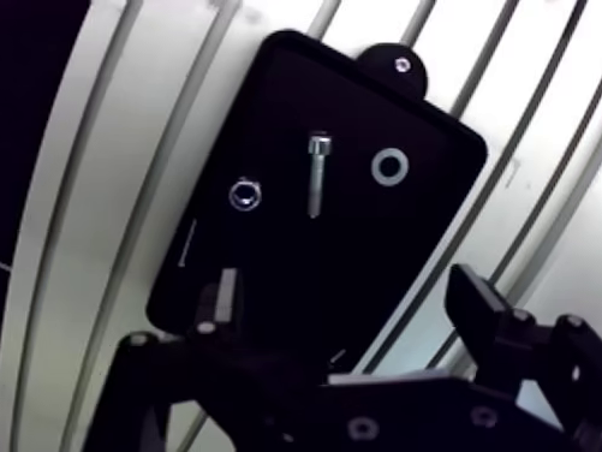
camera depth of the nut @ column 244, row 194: 264 mm
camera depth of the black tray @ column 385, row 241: 290 mm
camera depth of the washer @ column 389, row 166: 272 mm
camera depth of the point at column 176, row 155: 260 mm
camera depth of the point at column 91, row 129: 250 mm
